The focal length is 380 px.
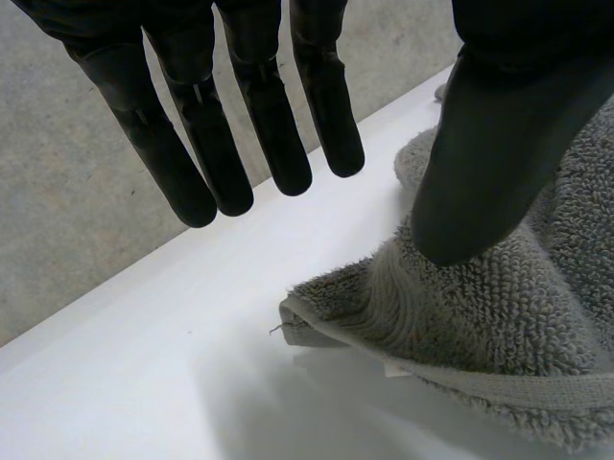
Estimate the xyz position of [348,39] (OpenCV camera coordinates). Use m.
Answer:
(0.082, -0.389, 0.752)

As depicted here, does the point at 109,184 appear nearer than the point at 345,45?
Yes

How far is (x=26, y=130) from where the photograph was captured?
539mm

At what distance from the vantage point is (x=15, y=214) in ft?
1.79

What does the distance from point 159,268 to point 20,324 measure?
256mm

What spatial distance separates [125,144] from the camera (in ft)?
1.97

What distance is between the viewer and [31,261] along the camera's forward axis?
563 mm

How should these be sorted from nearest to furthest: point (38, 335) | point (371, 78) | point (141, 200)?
point (38, 335)
point (141, 200)
point (371, 78)

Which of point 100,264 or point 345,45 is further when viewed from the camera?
point 345,45

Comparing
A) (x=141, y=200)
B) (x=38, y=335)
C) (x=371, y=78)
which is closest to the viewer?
(x=38, y=335)

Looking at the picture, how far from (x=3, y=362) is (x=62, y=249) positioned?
177mm

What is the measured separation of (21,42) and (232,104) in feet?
1.00

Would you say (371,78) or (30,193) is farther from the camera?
(371,78)

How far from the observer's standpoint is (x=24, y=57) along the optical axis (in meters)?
0.53

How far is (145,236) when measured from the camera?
24.89 inches

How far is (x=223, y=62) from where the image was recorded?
650 millimetres

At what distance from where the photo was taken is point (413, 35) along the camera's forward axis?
0.82m

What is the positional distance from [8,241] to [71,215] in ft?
0.29

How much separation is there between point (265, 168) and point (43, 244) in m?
0.38

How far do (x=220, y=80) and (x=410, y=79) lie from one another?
1.400 feet

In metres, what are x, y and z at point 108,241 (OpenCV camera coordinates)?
(-0.323, 0.013, 0.609)

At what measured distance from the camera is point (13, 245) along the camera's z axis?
551mm

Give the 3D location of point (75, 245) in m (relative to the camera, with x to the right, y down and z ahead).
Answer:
(-0.366, 0.020, 0.587)
